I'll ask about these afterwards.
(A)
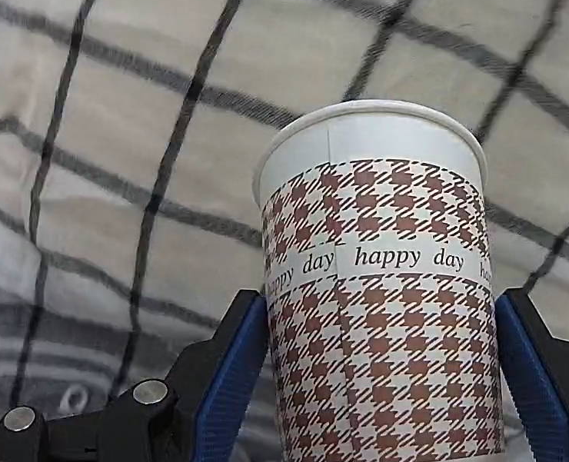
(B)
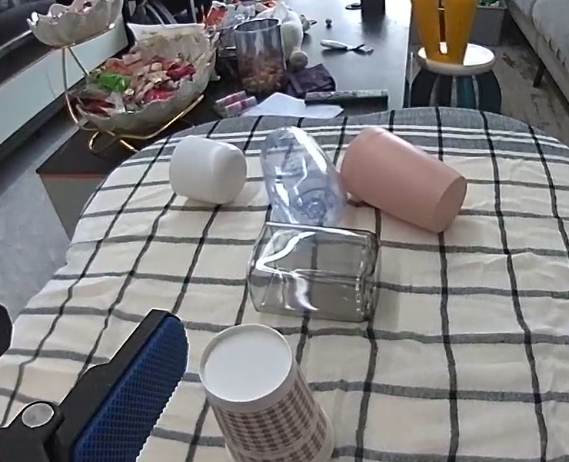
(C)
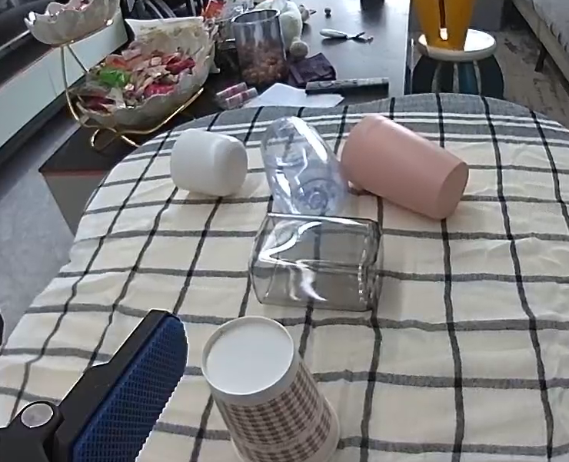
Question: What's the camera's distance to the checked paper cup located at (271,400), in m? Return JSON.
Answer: {"result_m": 0.231}

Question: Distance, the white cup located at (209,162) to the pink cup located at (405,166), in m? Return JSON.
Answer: {"result_m": 0.200}

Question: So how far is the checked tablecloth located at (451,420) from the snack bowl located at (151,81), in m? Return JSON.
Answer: {"result_m": 0.757}

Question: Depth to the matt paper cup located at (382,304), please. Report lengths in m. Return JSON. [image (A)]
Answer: {"result_m": 0.094}

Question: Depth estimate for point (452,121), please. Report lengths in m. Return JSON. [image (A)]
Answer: {"result_m": 0.113}

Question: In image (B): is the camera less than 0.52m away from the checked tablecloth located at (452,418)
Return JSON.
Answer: {"result": true}

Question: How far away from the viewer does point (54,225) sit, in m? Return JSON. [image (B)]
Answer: {"result_m": 1.461}

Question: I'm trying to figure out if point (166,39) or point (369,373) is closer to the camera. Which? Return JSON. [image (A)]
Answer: {"result": "point (369,373)"}

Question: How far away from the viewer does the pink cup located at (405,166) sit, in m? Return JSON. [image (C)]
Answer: {"result_m": 0.412}

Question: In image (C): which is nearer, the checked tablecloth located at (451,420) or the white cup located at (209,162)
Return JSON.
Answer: {"result": "checked tablecloth"}

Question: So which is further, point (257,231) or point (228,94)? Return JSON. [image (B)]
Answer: {"result": "point (228,94)"}

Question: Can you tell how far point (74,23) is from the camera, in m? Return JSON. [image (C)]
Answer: {"result_m": 0.703}

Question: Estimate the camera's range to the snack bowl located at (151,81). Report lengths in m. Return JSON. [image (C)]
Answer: {"result_m": 0.822}

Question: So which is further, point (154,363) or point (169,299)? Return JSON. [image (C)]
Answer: {"result": "point (169,299)"}

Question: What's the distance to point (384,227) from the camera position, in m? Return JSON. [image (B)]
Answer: {"result_m": 0.451}

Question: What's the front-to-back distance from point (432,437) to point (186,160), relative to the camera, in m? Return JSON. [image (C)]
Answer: {"result_m": 0.213}

